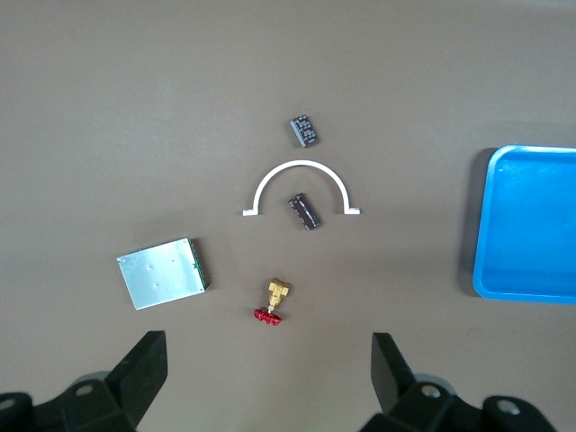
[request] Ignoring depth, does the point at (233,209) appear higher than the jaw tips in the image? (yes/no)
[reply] Yes.
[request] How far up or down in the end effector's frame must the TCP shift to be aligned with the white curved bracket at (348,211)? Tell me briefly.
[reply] Move 39 mm up.
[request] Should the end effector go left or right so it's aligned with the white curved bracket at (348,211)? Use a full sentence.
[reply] The side of the gripper that the white curved bracket at (348,211) is on is the right.
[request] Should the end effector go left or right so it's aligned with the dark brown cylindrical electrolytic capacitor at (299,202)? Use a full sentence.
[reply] The side of the gripper that the dark brown cylindrical electrolytic capacitor at (299,202) is on is the right.
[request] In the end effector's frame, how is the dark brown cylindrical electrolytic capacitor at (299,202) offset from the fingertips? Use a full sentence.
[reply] It's 24 mm right, 53 mm up and 431 mm forward in the gripper's frame.
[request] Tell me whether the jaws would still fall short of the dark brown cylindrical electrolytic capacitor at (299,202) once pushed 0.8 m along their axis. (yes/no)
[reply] no
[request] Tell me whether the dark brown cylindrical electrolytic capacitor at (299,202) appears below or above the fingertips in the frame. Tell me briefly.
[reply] The dark brown cylindrical electrolytic capacitor at (299,202) appears above the fingertips in the frame.
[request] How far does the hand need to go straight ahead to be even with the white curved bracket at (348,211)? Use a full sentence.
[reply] In the pointing direction, the distance still to close between the jaws and the white curved bracket at (348,211) is 431 mm.
